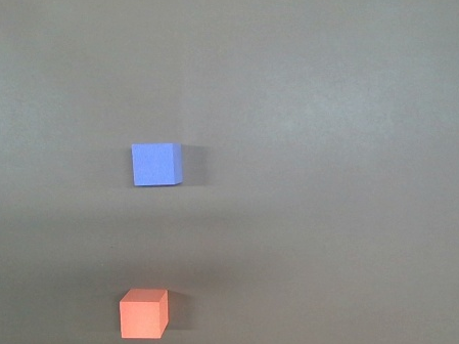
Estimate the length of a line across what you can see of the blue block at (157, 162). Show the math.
True span ≈ 5.9 cm
Edges: (157, 143), (157, 184)
Span in the image = 184 − 143 = 41 px
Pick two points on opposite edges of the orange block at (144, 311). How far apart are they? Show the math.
True span ≈ 8.0 cm
Edges: (144, 289), (144, 338)
Span in the image = 338 − 289 = 49 px
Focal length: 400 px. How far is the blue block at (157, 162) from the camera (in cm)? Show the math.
Depth = focal length × true span ÷ span in the image = 400 × 5.9 ÷ 41 = 57.6 cm
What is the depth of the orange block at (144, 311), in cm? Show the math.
Depth = focal length × true span ÷ span in the image = 400 × 8.0 ÷ 49 = 65.3 cm
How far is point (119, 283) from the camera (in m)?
0.670
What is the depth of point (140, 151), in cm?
57.2
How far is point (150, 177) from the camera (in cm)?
57.8
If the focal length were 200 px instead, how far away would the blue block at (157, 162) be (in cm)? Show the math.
Depth = focal length × true span ÷ span in the image = 200 × 5.9 ÷ 41 = 28.8 cm
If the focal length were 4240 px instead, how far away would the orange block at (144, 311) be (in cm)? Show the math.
Depth = focal length × true span ÷ span in the image = 4240 × 8.0 ÷ 49 = 692.2 cm
